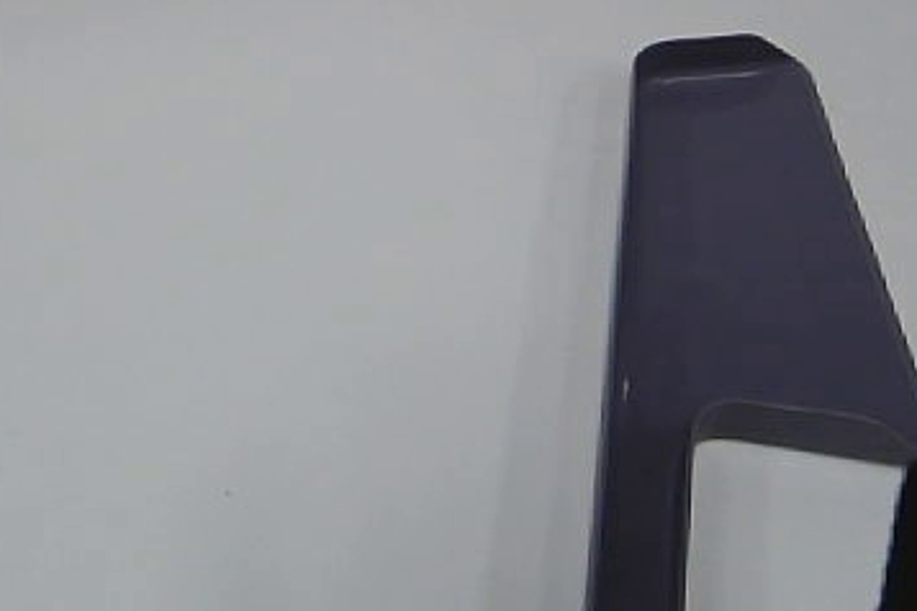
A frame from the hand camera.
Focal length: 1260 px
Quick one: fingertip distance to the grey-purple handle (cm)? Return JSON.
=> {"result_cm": 38.1}
